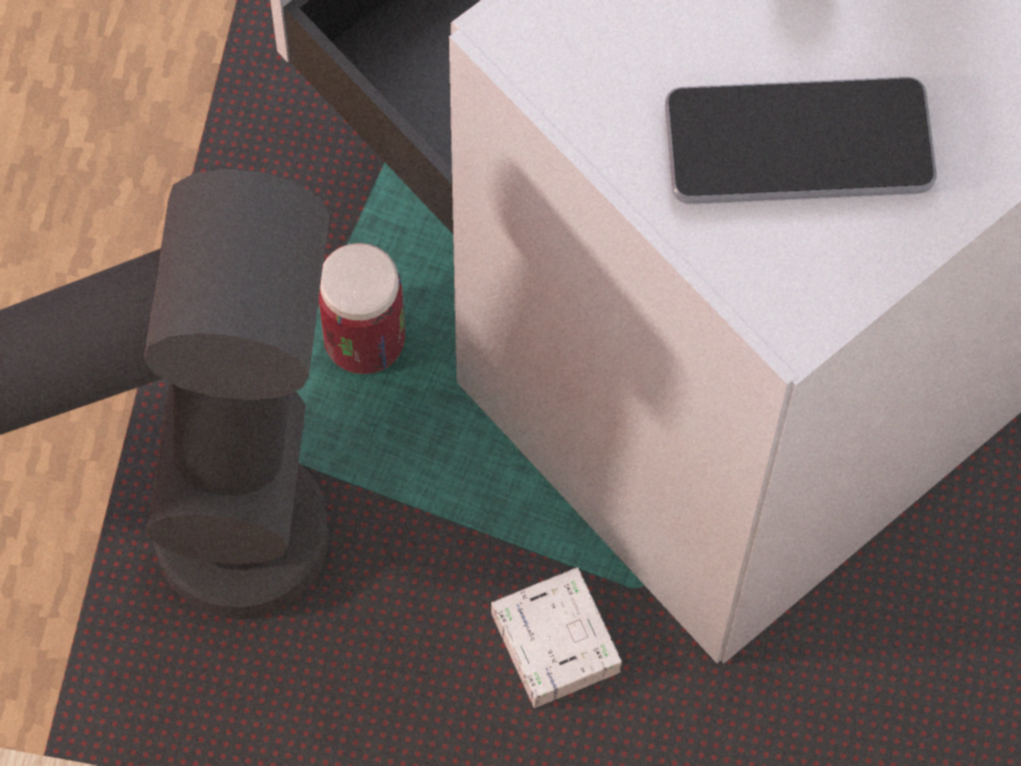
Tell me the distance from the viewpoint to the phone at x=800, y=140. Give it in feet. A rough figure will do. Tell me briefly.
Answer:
Close to 6 ft.
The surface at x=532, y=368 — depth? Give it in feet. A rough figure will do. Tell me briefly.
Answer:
About 7 ft.
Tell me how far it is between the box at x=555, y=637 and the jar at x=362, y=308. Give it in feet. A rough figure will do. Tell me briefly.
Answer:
approx 1 ft
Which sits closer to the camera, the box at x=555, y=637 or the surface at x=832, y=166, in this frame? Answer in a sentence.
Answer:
I'd say the surface at x=832, y=166.
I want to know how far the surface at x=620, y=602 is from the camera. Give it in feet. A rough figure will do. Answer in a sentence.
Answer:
Its depth is about 7 ft.
